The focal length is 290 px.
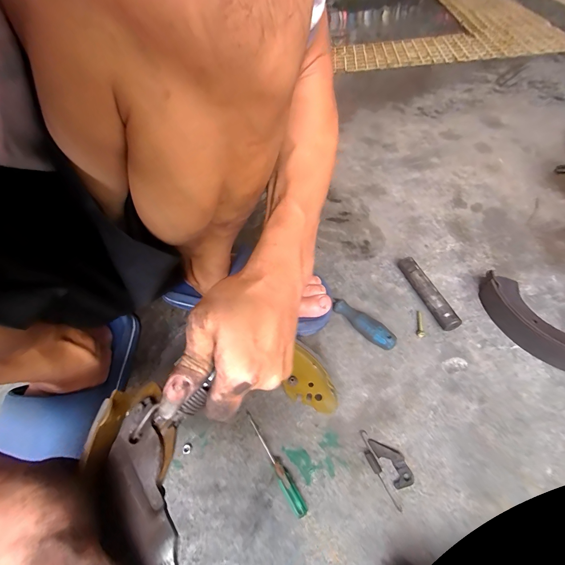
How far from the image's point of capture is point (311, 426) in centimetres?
35.1

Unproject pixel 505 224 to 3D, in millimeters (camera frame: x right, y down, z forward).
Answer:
(389, -101, 506)

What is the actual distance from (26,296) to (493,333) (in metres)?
0.50

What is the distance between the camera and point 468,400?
13.60 inches

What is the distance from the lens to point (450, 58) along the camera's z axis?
3.284 feet

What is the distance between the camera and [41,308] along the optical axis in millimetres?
215

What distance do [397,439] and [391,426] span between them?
0.54 inches

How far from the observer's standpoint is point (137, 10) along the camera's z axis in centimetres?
9.8

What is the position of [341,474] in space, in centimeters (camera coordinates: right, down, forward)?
(6.5, 21.1, 31.8)

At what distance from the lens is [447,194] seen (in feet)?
1.88

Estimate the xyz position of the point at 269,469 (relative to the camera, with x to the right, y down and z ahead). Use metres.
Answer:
(-0.015, 0.212, 0.329)

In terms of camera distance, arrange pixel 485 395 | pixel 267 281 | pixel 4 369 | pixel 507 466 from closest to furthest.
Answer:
pixel 267 281 < pixel 4 369 < pixel 507 466 < pixel 485 395

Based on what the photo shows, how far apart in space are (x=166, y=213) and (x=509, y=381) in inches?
16.67

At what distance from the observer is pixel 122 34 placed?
0.11 metres

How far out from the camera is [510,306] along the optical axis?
0.38 metres

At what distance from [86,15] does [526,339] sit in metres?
0.49

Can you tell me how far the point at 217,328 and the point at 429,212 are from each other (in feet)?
1.68

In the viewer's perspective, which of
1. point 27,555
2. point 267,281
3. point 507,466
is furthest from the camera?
point 507,466

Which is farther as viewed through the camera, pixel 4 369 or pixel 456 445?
pixel 456 445

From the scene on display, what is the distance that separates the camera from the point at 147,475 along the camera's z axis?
17.8 centimetres

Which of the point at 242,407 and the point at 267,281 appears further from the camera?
the point at 242,407

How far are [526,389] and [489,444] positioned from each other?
0.284 feet

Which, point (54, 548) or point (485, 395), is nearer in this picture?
point (54, 548)
